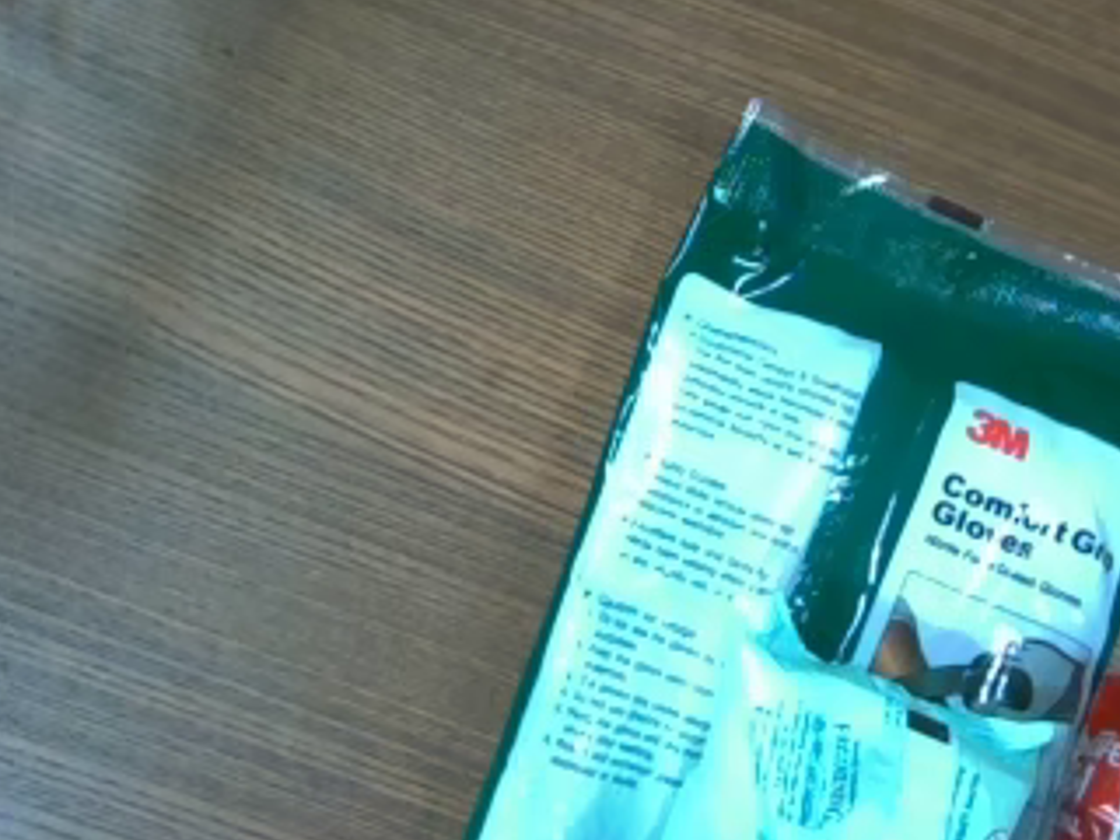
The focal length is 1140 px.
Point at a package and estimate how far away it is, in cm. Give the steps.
Pixel: (897, 442)
Edges: (597, 487), (1103, 664)
Size in pixels = √((1103 − 597)² + (664 − 487)²) = 536 px
Real size ≈ 12.7 cm
Depth = focal length × real size ÷ size in pixels = 1140 × 12.7 ÷ 536 = 27.0 cm
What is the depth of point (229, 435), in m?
0.271
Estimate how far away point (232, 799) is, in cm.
25.8
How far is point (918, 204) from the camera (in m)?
0.288
